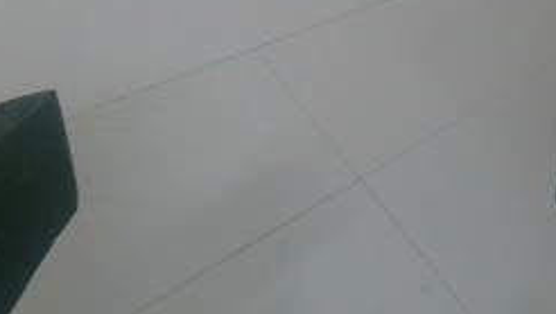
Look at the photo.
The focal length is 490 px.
Please report the distance between the lens and the spot at pixel column 394, row 129. Use centimetres. No need to be exact.
=> about 26 centimetres
What's the distance to the spot at pixel column 14, row 77 from the camera position? Use centimetres. No need to be exact.
=> about 23 centimetres
Tell me if the spot at pixel column 428, row 242 is beyond 10 centimetres from the camera.
=> yes
Tell me the distance from the viewpoint to the spot at pixel column 290, row 204. Use centimetres. No need to be exact.
=> about 22 centimetres
